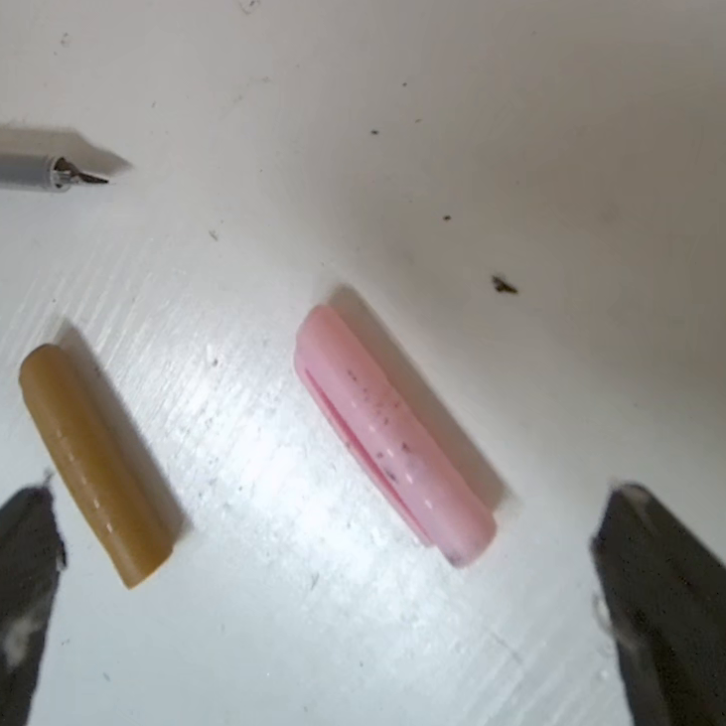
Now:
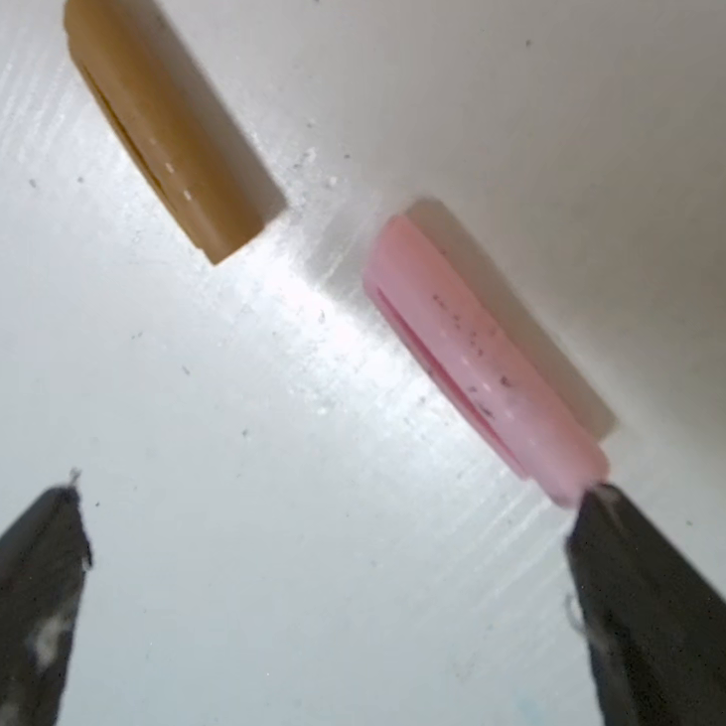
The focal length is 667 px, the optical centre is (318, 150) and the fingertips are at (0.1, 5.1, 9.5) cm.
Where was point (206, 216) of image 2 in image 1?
[124, 545]
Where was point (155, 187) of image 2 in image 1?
[85, 517]
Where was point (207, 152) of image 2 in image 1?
[128, 486]
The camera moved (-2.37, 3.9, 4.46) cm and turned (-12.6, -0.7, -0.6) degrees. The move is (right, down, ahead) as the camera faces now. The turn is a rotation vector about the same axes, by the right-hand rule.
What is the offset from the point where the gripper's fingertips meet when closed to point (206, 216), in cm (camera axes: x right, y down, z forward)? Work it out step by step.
Same point in image 1: (124, 545)
Lens distortion: small, but non-square pixels can throw off triangulation
Depth ≈ 13.2 cm
Right of the camera = (x - centre x) · depth / focal length = (206 - 318) · 13.2 / 667 = -2.2 cm
Down from the camera = (y - centre y) · depth / focal length = (216 - 150) · 13.2 / 667 = 1.3 cm
Offset = (right, down, depth) - fingertips = (-2.2, 1.3, 13.2) - (0.1, 5.1, 9.5) = (-2.3, -3.8, 3.7) cm
Between the fingers? no
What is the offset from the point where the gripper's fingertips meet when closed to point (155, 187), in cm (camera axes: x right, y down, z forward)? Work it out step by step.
Same point in image 1: (85, 517)
Lens distortion: small, but non-square pixels can throw off triangulation
Depth ≈ 13.9 cm
Right of the camera = (x - centre x) · depth / focal length = (155 - 318) · 13.9 / 667 = -3.4 cm
Down from the camera = (y - centre y) · depth / focal length = (187 - 150) · 13.9 / 667 = 0.8 cm
Offset = (right, down, depth) - fingertips = (-3.4, 0.8, 13.9) - (0.1, 5.1, 9.5) = (-3.5, -4.3, 4.4) cm
Between the fingers? no
